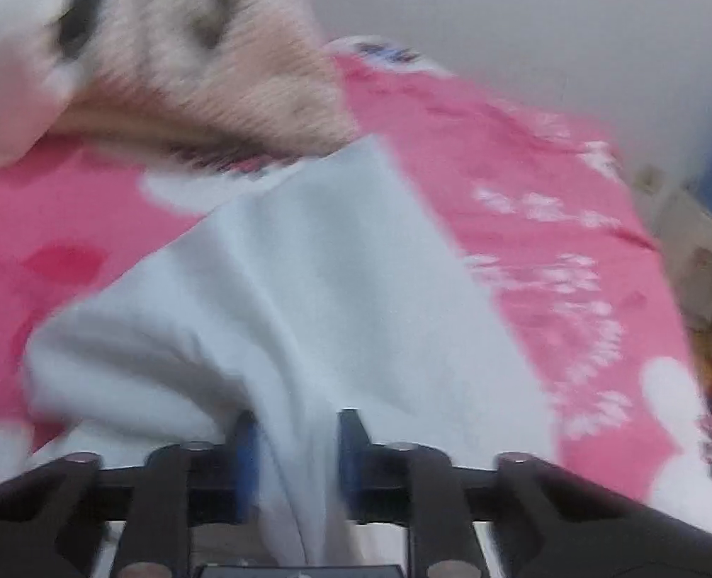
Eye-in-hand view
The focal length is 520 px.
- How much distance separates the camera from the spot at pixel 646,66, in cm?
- Close to 129.6 cm.
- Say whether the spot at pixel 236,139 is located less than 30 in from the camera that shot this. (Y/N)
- Y
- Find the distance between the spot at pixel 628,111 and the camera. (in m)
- Depth: 1.393 m.
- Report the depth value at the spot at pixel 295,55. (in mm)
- Its depth is about 429 mm.
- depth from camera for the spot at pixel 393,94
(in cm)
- Roughly 70.6 cm.
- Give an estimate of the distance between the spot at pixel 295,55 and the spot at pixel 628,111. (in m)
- Looks like 1.354 m.
